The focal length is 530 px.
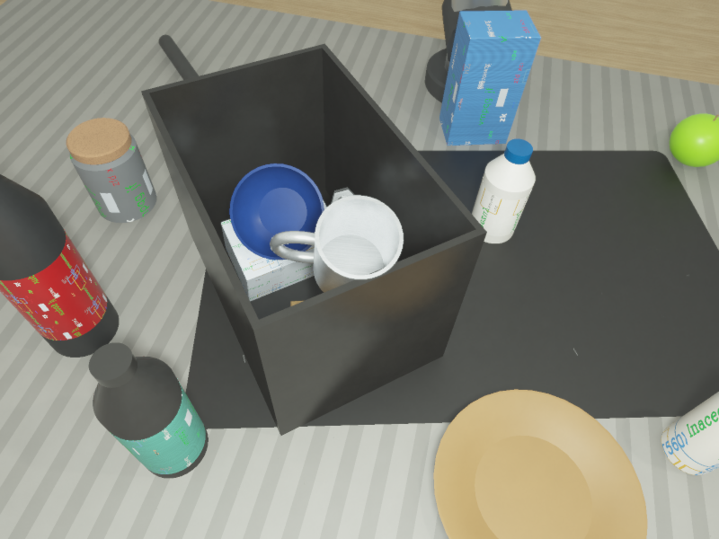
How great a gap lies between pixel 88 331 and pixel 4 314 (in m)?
0.138

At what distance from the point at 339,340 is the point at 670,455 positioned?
1.207 ft

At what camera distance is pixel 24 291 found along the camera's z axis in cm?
48.1

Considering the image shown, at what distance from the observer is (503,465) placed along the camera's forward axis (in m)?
0.530

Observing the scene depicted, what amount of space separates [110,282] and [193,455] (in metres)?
0.262

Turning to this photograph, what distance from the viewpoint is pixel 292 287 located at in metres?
0.649

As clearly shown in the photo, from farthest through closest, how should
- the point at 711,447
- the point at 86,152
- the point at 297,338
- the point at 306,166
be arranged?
the point at 306,166, the point at 86,152, the point at 711,447, the point at 297,338

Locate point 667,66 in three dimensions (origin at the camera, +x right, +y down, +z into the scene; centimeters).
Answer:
(123.9, -81.6, 212.6)

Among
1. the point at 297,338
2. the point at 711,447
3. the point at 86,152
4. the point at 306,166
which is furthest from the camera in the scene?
the point at 306,166

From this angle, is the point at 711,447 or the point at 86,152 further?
the point at 86,152

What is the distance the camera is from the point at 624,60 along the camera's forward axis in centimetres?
214.2

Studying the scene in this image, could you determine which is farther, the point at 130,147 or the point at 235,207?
the point at 130,147

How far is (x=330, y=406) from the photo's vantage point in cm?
54.9

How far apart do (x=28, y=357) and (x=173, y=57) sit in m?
0.552

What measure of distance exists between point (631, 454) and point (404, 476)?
0.237 m

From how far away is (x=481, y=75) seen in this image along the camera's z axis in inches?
28.31

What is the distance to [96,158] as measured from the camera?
0.610 m

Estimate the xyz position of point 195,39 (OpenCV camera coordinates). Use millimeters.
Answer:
(-299, -419, 964)

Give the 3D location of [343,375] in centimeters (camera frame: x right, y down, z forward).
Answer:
(-1.5, 10.1, 50.4)

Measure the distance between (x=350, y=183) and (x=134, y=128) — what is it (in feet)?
1.286

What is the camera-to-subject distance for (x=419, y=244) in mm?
536

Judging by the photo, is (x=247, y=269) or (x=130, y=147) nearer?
(x=247, y=269)

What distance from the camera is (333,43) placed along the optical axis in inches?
38.31
